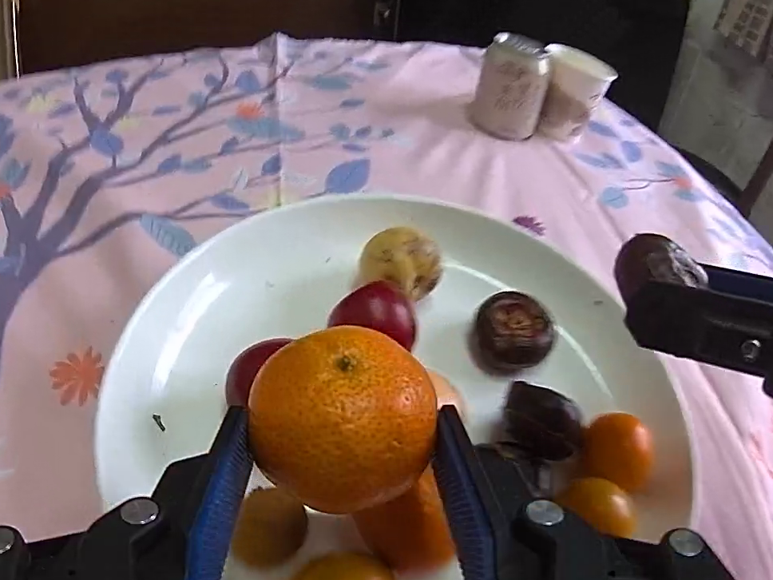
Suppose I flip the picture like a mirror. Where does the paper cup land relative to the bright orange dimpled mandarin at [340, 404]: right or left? left
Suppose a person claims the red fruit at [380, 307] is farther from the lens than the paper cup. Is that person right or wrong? wrong
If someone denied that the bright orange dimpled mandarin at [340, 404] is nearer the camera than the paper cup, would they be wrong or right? wrong
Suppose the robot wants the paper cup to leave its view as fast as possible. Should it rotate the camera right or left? left
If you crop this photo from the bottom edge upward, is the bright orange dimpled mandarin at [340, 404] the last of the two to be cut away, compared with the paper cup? no
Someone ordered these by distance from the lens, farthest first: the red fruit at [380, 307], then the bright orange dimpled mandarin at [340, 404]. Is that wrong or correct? correct
